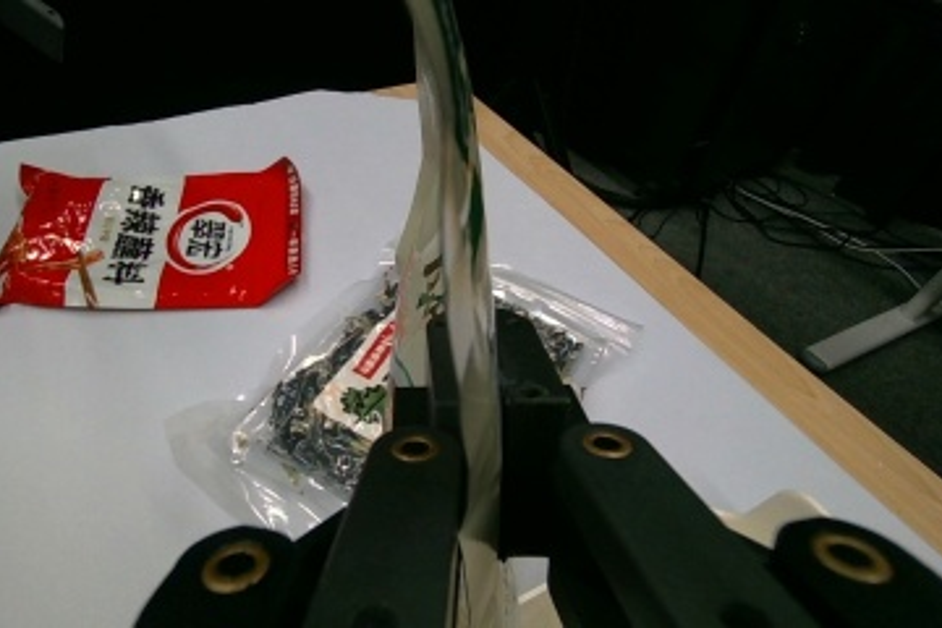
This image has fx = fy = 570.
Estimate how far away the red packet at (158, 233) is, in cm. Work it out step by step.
Physical size ≈ 20.2 cm
Edges: (8, 235), (298, 232)
Size in pixels = √((298 − 8)² + (235 − 232)²) = 290 px
Distance = focal length × physical size / size in pixels = 570 × 20.2 / 290 = 39.7 cm
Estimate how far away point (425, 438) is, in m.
0.073
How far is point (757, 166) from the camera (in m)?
1.803
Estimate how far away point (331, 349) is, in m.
0.363
